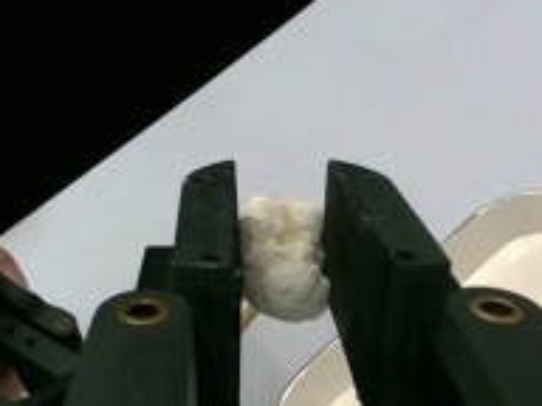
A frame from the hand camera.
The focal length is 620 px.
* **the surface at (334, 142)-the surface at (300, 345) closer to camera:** The surface at (300, 345)
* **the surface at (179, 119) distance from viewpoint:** 508 millimeters
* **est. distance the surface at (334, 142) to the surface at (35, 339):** 220 millimeters
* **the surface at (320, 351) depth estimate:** 244 millimeters
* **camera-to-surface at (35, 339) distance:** 216 millimeters
